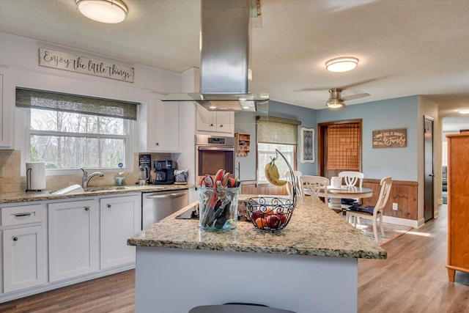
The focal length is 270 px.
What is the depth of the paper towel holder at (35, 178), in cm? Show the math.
Edge pixels: (35, 161), (35, 191)
Physical size ~ 28.8 cm
Apparent size = 191 - 161 = 30 px
Depth = focal length * physical size / apparent size = 270 * 28.8 / 30 = 259.2 cm
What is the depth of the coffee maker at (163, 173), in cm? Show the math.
Edge pixels: (163, 160), (163, 184)
Physical size ~ 31.7 cm
Apparent size = 184 - 160 = 24 px
Depth = focal length * physical size / apparent size = 270 * 31.7 / 24 = 356.6 cm
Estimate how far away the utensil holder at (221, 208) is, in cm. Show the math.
Edge pixels: (218, 187), (218, 230)
Physical size ~ 20.7 cm
Apparent size = 230 - 187 = 43 px
Depth = focal length * physical size / apparent size = 270 * 20.7 / 43 = 130.0 cm
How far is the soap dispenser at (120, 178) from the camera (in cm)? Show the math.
Edge pixels: (119, 171), (119, 186)
Physical size ~ 17.7 cm
Apparent size = 186 - 171 = 15 px
Depth = focal length * physical size / apparent size = 270 * 17.7 / 15 = 318.6 cm
